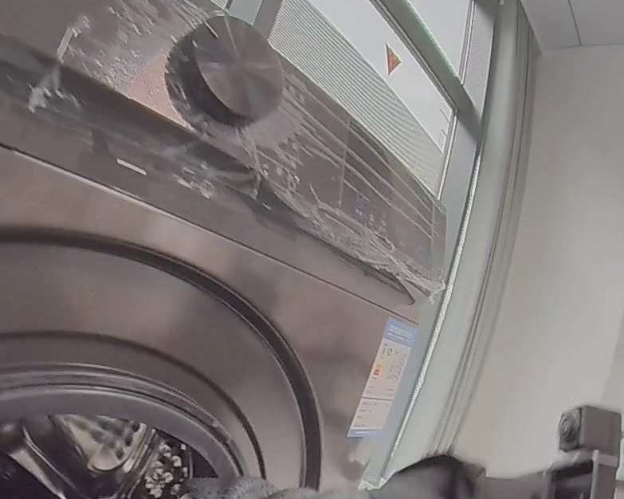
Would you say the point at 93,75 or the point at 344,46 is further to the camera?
the point at 344,46

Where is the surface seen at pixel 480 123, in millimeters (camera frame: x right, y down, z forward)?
(938, -685, 2226)

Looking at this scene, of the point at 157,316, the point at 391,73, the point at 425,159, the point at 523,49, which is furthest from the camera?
the point at 523,49

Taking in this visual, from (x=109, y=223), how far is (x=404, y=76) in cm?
188.2

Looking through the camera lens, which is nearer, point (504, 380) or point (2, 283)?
point (2, 283)

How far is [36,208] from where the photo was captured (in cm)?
14.5

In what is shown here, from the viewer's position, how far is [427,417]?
77.60 inches

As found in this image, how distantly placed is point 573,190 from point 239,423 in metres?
2.649

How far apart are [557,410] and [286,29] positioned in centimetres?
214.9

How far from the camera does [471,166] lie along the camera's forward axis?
7.043 feet

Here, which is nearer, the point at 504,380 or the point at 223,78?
the point at 223,78

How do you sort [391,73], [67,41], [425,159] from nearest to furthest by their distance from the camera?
[67,41] < [391,73] < [425,159]

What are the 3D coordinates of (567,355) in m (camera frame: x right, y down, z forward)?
(1.396, 0.542, 2.093)

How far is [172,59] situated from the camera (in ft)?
0.587

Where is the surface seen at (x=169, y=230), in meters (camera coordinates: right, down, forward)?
(-0.068, -0.010, 0.192)

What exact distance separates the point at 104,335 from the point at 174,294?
43mm

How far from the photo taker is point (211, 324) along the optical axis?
23.0 centimetres

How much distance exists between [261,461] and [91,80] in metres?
0.269

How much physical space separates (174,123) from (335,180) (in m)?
0.121

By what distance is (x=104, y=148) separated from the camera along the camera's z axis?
0.162 meters

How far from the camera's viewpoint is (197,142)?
19.2 centimetres

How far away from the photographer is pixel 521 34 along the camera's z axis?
236.6 cm

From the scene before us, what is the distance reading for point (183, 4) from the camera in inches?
7.32
